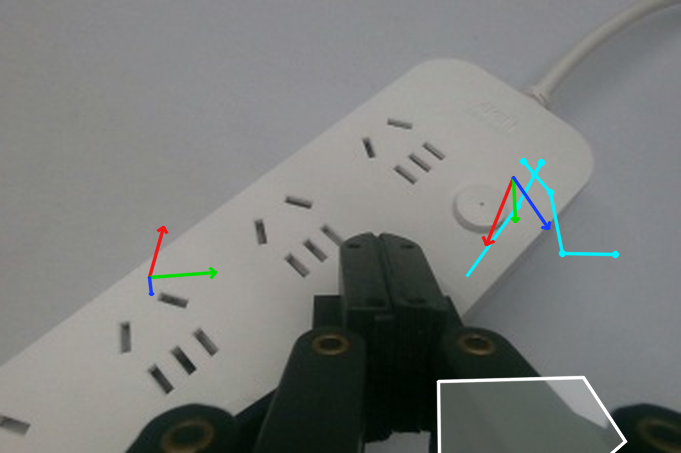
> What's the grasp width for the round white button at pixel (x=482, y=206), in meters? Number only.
0.015
